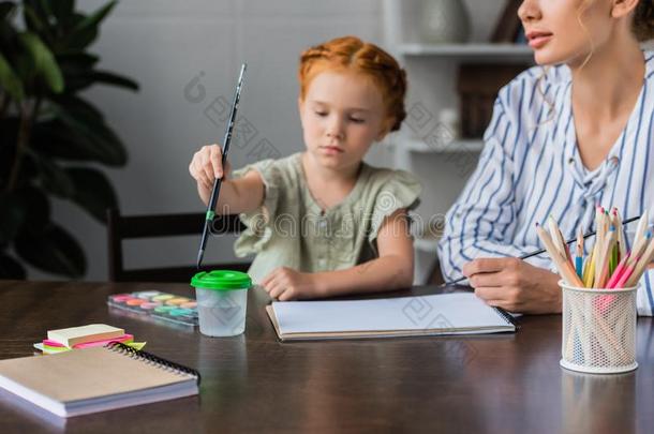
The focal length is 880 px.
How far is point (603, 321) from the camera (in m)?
1.048
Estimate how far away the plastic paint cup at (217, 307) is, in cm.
121.4
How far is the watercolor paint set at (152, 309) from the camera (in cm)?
137.9
